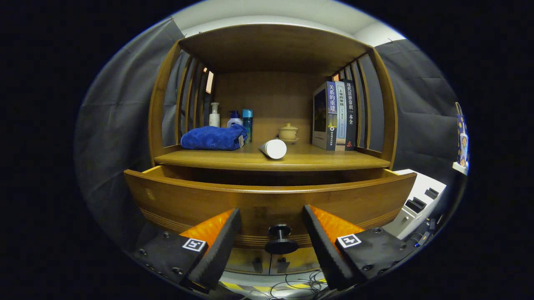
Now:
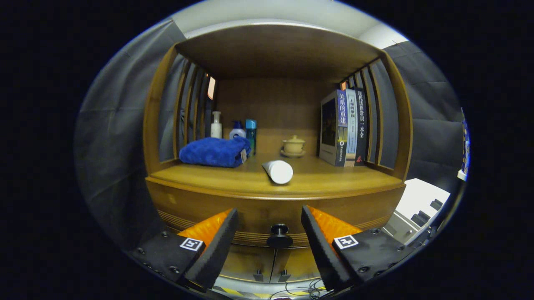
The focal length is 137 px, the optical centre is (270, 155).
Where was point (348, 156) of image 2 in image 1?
[338, 140]
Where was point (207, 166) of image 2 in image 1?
[207, 149]
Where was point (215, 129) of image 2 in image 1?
[214, 118]
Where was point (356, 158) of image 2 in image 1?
[347, 143]
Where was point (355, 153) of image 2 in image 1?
[345, 139]
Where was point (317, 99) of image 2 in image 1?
[310, 91]
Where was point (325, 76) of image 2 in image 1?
[317, 70]
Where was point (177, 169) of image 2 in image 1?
[178, 153]
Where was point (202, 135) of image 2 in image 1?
[202, 124]
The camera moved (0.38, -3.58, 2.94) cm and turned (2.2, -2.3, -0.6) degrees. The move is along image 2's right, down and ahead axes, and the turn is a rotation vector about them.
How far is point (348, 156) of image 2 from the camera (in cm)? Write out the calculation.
Same point in image 1: (338, 140)
Lens distortion: too large to triangulate
Estimated depth ~ 33.8 cm
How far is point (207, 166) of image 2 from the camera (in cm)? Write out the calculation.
Same point in image 1: (207, 149)
Lens distortion: too large to triangulate
Estimated depth ~ 32.0 cm
